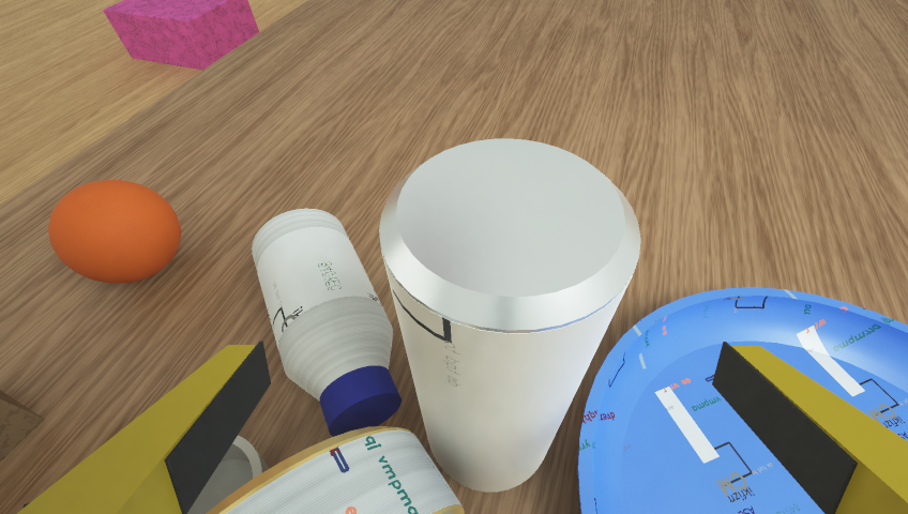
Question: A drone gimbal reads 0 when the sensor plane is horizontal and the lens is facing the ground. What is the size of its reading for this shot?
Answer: 40°

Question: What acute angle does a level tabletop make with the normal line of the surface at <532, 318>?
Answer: 45°

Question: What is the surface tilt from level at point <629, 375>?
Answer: 40°

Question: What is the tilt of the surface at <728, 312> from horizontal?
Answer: 51°

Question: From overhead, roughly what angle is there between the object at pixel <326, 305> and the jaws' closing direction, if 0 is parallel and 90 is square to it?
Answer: 62°

